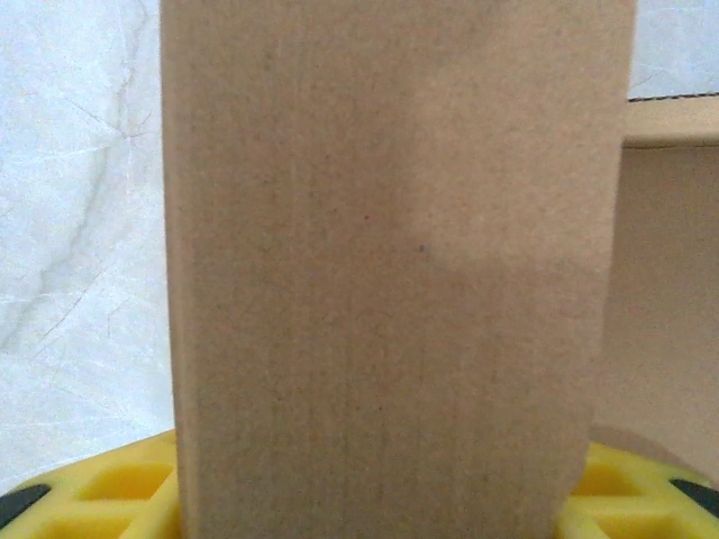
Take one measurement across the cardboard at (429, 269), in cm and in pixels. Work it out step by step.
Real size: about 4.8 cm
Opposite edges: (169, 269), (608, 269)
Size in the image = 608 - 169 = 439 px
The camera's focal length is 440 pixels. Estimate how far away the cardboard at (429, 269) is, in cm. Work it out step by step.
Distance = focal length * real size / size in the image = 440 * 4.8 / 439 = 4.8 cm
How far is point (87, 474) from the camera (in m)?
0.07
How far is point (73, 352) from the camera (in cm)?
19.5
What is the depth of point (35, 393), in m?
0.20
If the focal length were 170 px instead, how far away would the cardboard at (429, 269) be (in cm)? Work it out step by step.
Distance = focal length * real size / size in the image = 170 * 4.8 / 439 = 1.9 cm
